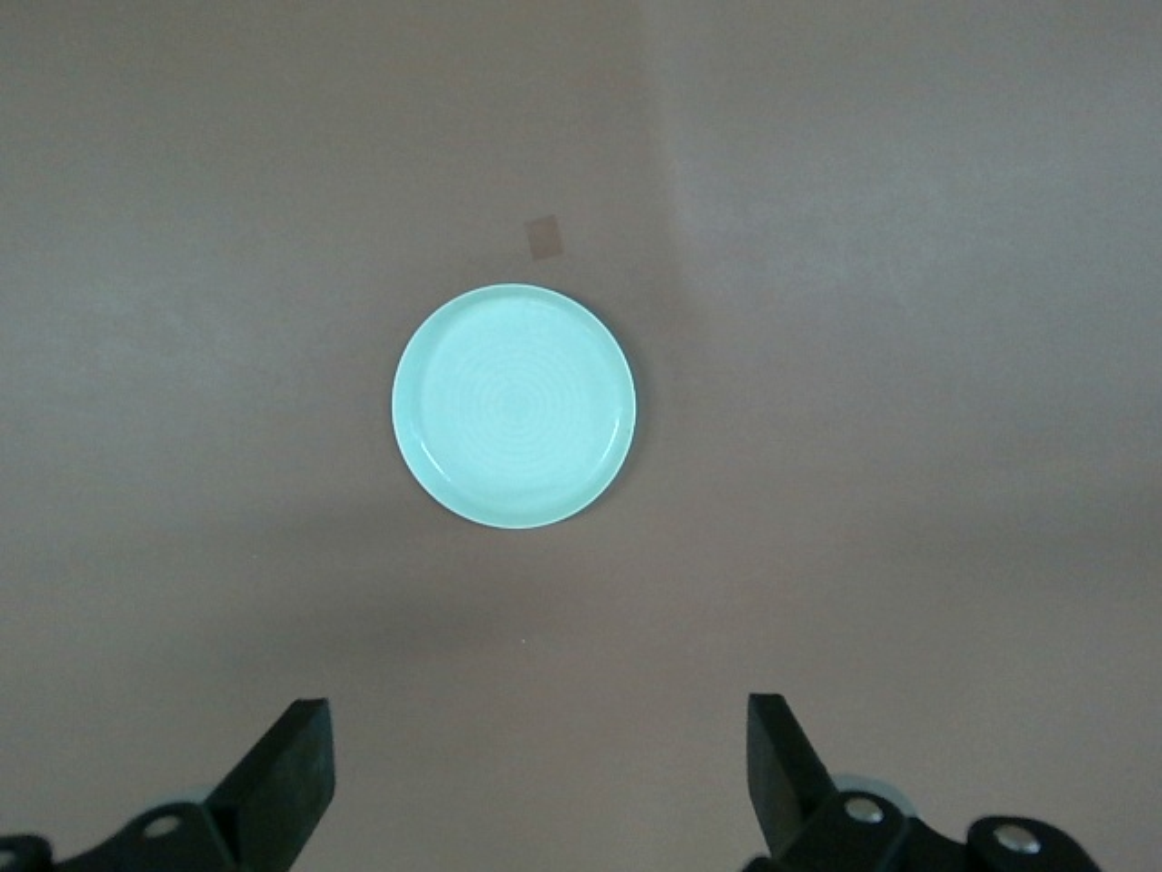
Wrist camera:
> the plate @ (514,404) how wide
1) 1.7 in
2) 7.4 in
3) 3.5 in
2
